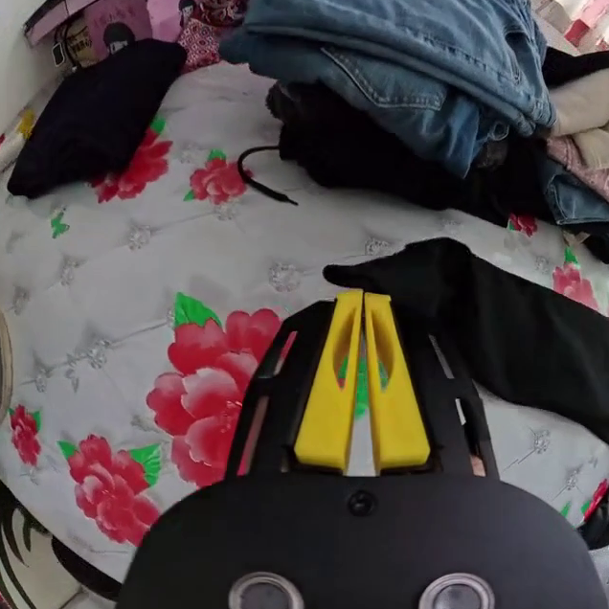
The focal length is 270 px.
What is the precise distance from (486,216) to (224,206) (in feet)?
1.075

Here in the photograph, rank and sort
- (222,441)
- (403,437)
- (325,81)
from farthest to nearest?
(222,441)
(325,81)
(403,437)

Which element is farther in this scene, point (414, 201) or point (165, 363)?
point (414, 201)

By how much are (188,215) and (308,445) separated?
0.902 feet

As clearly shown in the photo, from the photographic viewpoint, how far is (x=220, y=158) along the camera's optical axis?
0.293 metres

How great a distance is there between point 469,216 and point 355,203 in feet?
0.514

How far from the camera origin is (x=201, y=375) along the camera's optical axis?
9.17 inches

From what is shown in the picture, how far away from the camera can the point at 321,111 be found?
0.207 m

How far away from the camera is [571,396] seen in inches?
8.26

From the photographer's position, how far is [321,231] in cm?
27.3

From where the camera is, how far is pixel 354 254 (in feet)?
0.882

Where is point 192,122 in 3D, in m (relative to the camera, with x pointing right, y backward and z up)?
(-0.166, -0.308, 0.241)

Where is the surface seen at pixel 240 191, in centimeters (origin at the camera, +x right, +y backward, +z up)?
(-7.4, -28.1, 12.1)

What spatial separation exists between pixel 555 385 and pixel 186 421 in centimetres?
39.8

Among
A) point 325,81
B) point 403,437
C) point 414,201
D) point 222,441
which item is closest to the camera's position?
point 403,437

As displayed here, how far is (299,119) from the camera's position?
24.2 centimetres

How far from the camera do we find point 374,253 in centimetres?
27.0

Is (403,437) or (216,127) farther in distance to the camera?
(216,127)

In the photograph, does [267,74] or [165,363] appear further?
[165,363]

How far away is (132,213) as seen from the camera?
27.1 cm

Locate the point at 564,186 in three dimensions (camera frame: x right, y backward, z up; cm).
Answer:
(35.1, -23.0, 16.6)

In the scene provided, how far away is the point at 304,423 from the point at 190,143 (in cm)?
36.0

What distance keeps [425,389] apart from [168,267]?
26.1 centimetres
